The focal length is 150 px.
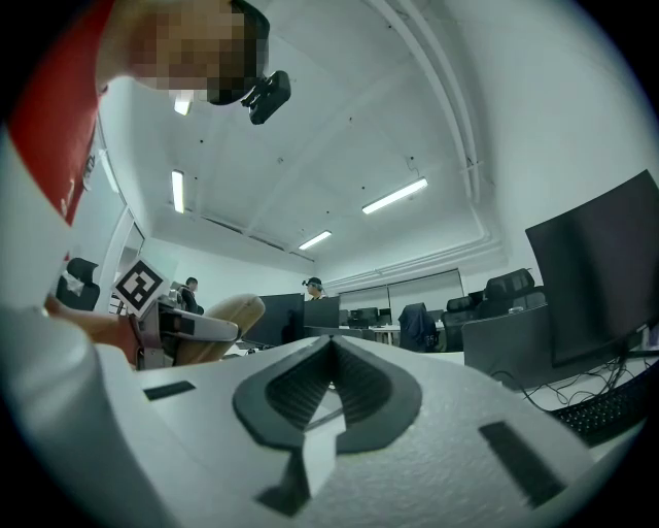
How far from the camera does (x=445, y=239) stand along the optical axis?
270.0 centimetres

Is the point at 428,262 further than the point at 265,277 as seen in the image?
No

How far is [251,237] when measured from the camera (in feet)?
14.329

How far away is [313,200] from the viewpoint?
3.172 metres

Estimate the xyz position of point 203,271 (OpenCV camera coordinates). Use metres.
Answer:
(-3.105, 0.263, 3.159)

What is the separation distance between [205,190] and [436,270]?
5.200 m

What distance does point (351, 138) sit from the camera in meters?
1.926

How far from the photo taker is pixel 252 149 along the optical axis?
2012 mm

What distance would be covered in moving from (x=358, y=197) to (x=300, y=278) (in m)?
3.277

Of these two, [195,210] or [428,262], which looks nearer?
[428,262]

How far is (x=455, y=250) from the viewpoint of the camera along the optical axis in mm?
2293

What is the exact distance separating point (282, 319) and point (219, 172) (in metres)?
3.053

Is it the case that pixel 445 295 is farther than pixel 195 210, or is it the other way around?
pixel 195 210

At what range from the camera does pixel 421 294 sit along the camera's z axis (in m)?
3.076

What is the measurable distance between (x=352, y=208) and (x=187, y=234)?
411.4 cm

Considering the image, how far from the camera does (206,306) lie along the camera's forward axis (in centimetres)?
298.8

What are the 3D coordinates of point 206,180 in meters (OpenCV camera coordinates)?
(-2.529, -1.623, 2.452)
